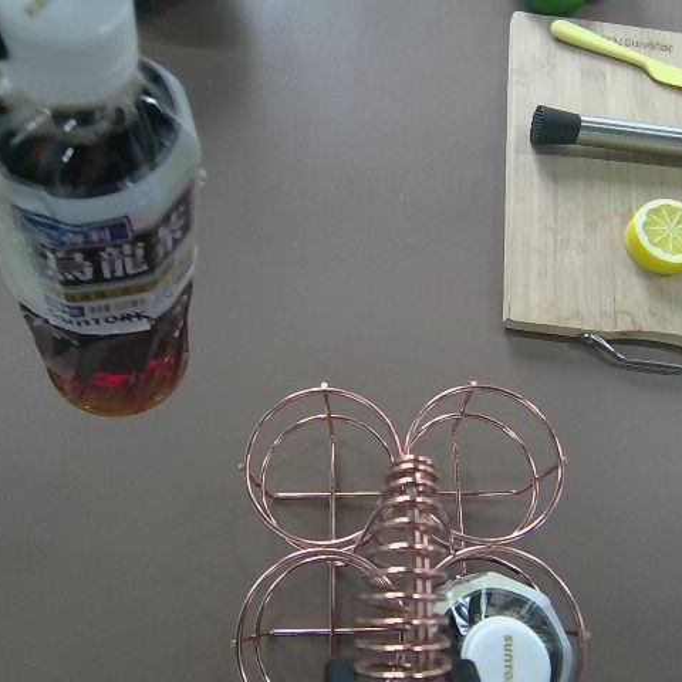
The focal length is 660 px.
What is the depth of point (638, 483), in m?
0.478
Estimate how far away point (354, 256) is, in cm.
53.5
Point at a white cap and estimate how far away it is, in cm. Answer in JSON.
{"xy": [71, 49], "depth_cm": 14.4}
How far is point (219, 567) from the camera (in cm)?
44.2
